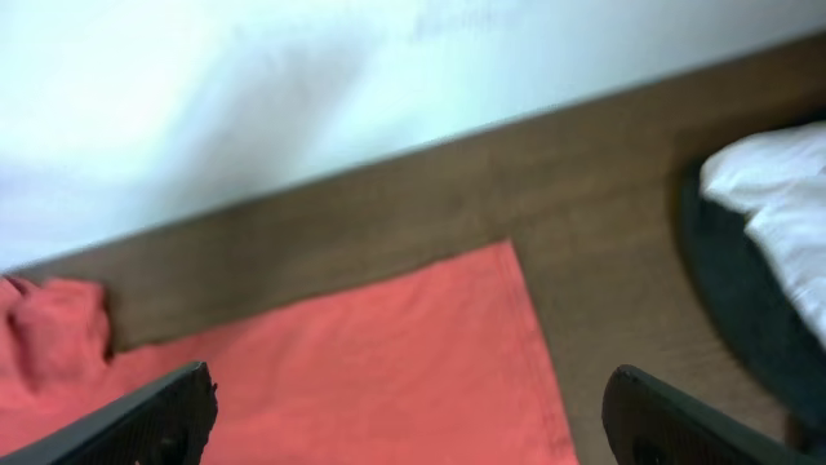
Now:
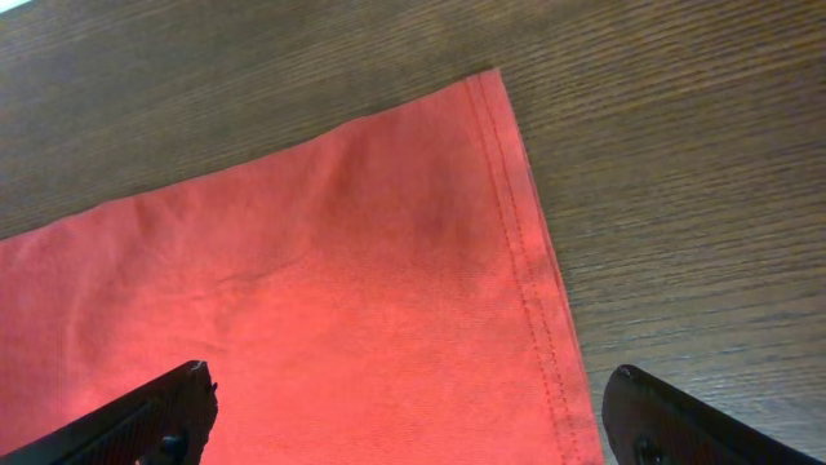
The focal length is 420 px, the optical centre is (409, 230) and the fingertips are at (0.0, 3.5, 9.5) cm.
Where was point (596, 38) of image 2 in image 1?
[557, 228]
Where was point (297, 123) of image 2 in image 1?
[406, 262]
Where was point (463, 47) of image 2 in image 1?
[492, 228]
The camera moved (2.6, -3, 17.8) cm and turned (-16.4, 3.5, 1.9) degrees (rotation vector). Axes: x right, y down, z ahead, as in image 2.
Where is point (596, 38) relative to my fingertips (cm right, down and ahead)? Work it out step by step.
Same point in image 1: (557, 228)
Lens distortion: small
Corrected for the turn = (557, 228) rotated by (16.4, -3.5, -1.9) degrees = (532, 101)
Disparity in x = 532 - 596 = -64 px
Pixels from centre = 532 - 409 = 123 px
Depth = (focal length × move right - pixels from centre × move ahead) / disparity = (420 × 2.6 - 123 × 17.8) / (-64) = (1092 - 2189.4) / (-64) = -1097.4 / (-64) = 17.1 cm
Right of the camera ≈ 7.8 cm
Down from the camera ≈ -8.0 cm
From the fingertips = (right, down, depth) - fingertips = (7.8, -8.0, 17.1) - (0.0, 3.5, 9.5) = (7.8, -11.5, 7.6) cm
Is that point where the fingertips would close? no
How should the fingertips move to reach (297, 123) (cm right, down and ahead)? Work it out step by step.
Same point in image 1: (406, 262)
Lens distortion: small
Corrected for the turn = (406, 262) rotated by (16.4, -3.5, -1.9) degrees = (379, 141)
Disparity in x = 379 - 297 = 82 px
Pixels from centre = 379 - 409 = -30 px
Depth = (focal length × move right - pixels from centre × move ahead) / disparity = (420 × 2.6 - (-30) × 17.8) / 82 = (1092 - (-534)) / 82 = 1626 / 82 = 19.8 cm
Right of the camera = (x - centre x) × depth / focal length = (297 - 409) × 19.8 / 420 = -5.3 cm
Down from the camera = (y - centre y) × depth / focal length = (123 - 230) × 19.8 / 420 = -5.0 cm
From the fingertips = (right, down, depth) - fingertips = (-5.3, -5.0, 19.8) - (0.0, 3.5, 9.5) = (-5.3, -8.5, 10.3) cm
Is that point where the fingertips would close? no
